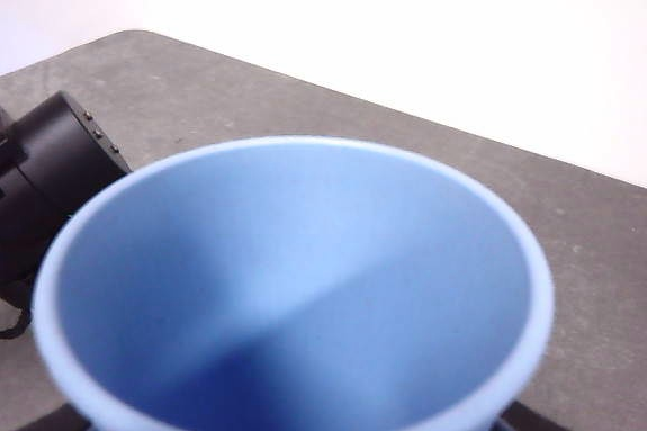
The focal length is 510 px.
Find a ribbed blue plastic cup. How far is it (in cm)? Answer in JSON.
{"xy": [276, 315], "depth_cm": 12.9}
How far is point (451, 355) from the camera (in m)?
0.10
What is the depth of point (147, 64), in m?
0.86
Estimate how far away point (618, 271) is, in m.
0.57
